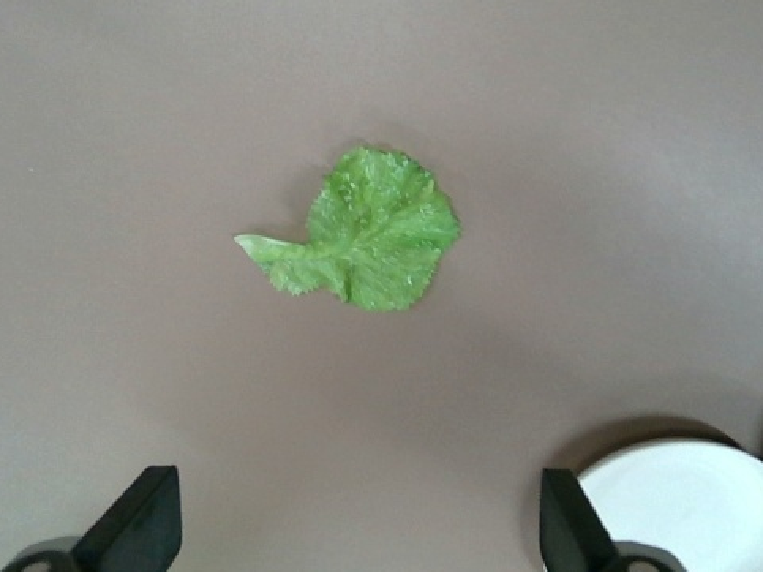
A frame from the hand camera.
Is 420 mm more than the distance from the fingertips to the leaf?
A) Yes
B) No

A

